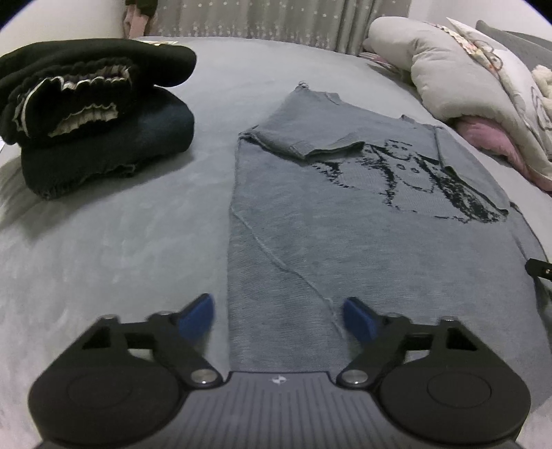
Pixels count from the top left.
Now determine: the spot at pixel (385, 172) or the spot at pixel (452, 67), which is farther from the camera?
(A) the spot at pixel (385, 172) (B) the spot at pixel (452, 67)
(B) the spot at pixel (452, 67)
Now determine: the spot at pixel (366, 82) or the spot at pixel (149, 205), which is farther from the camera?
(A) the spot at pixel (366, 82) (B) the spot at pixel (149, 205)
(A) the spot at pixel (366, 82)
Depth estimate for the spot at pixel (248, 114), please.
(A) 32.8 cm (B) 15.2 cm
(A) 32.8 cm
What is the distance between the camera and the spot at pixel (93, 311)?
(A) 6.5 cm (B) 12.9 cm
(B) 12.9 cm
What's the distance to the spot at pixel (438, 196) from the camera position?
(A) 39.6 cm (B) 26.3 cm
(B) 26.3 cm
